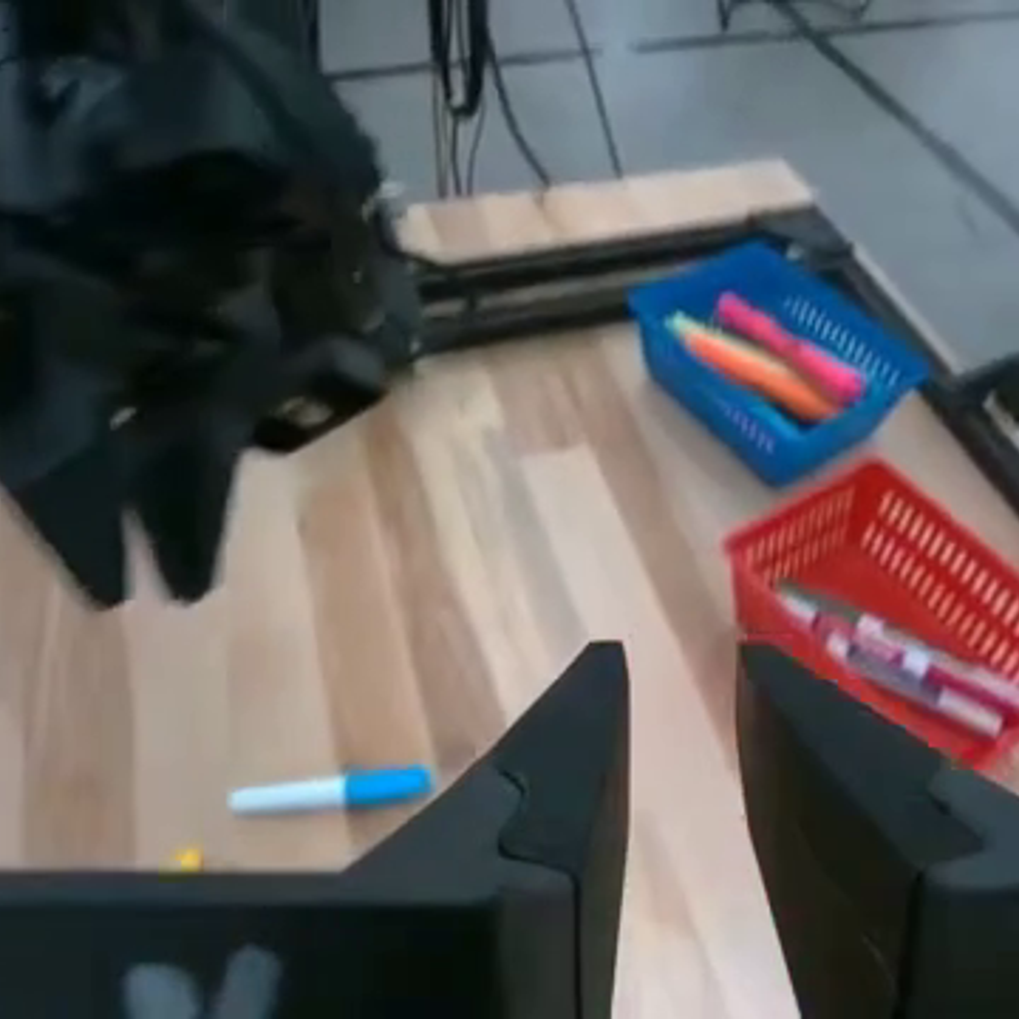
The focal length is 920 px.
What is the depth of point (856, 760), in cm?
7.4
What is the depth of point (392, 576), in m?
0.488
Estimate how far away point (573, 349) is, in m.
0.615
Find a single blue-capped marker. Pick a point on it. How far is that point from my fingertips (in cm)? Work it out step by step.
Where the fingertips would meet: pixel (680, 669), depth ≈ 10.9 cm
Single blue-capped marker: pixel (329, 788), depth ≈ 40.3 cm
Ahead = object depth - fingertip depth = 40.3 - 10.9 = 29.4 cm
Right of the fingertips ≈ -12.5 cm
Down from the fingertips ≈ 10.2 cm
Distance = sqrt(ahead^2 + right^2 + down^2) = sqrt(29.4^2 + (-12.5)^2 + 10.2^2) = 33.5 cm
